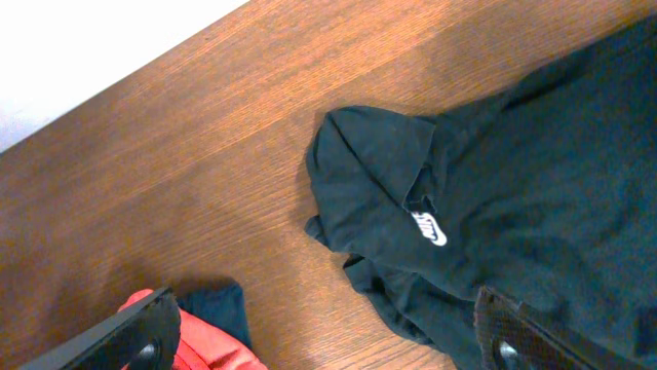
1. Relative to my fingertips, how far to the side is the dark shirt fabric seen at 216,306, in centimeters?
Close to 10.6 cm left.
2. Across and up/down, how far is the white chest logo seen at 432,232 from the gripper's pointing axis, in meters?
In the gripper frame, pointing the fingers straight at the white chest logo seen at 432,232 calls for a shift of 0.095 m right and 0.101 m down.
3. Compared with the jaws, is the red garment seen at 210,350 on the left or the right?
Hmm, left.
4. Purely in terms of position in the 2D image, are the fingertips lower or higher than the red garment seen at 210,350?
The fingertips are higher in the 2D image.
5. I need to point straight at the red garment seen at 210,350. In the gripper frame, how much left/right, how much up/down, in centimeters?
Aligning the claw with the red garment seen at 210,350 in the gripper frame takes 10.2 cm left and 18.3 cm down.
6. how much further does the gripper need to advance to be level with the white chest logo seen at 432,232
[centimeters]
18.5 cm or so.
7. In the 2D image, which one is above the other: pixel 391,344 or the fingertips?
The fingertips appear above pixel 391,344 in the 2D image.
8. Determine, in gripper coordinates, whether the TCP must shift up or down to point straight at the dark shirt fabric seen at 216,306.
In the gripper frame, the vertical direction toward the dark shirt fabric seen at 216,306 is down.
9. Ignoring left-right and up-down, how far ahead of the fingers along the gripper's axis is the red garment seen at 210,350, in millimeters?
About 124 mm, forward only.
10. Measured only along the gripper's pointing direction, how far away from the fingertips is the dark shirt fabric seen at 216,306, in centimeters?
Looks like 16.0 cm.
